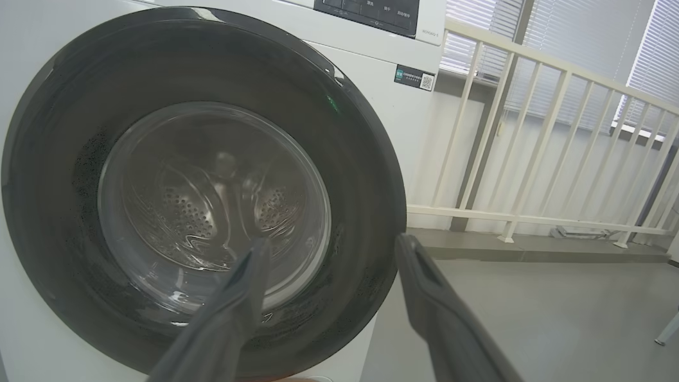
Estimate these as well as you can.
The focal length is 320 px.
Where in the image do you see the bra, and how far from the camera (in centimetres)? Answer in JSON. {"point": null, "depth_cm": null}
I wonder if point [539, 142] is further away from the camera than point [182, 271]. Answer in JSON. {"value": true}
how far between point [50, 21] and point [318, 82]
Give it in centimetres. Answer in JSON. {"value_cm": 31.4}
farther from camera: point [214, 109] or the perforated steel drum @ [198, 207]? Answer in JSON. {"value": "perforated steel drum @ [198, 207]"}
